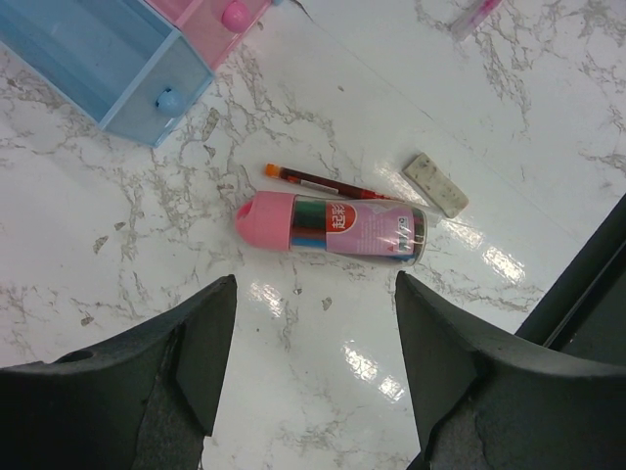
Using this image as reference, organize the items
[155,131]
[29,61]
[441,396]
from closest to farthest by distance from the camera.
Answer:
1. [441,396]
2. [29,61]
3. [155,131]

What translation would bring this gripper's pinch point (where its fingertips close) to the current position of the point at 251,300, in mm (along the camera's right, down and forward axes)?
(-52, 32, 156)

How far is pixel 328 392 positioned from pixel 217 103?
0.246 meters

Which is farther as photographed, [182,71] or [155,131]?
[155,131]

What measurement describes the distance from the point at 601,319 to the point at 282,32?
0.349 m

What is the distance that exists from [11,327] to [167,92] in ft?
0.732

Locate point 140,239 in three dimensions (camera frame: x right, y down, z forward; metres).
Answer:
(-0.140, 0.002, 0.299)

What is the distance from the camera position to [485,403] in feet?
0.228

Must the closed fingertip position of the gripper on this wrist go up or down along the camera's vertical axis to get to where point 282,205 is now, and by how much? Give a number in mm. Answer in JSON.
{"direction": "up", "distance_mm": 40}

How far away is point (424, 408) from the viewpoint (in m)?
0.108

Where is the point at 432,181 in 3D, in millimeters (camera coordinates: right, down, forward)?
(88, -43, 297)

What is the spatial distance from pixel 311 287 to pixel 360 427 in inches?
4.85

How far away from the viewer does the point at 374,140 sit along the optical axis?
0.304 metres

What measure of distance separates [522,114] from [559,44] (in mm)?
64

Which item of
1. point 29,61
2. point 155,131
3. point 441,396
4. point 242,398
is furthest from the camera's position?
point 242,398

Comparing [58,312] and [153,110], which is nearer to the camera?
[153,110]

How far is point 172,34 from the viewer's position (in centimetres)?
21.7

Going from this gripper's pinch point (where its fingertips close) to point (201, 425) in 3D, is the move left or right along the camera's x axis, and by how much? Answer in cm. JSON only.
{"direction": "left", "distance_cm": 3.1}

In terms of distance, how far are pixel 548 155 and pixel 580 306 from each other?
0.129 meters

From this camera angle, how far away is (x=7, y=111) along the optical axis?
0.291m

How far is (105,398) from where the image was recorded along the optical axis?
58 millimetres

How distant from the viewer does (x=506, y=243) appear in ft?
1.025

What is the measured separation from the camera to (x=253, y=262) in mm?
304

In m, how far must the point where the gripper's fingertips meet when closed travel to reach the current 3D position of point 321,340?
0.172

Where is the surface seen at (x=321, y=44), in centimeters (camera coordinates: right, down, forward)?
(0.2, -15.0, 29.9)

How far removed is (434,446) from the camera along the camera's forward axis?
0.329ft

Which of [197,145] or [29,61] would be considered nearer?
[29,61]
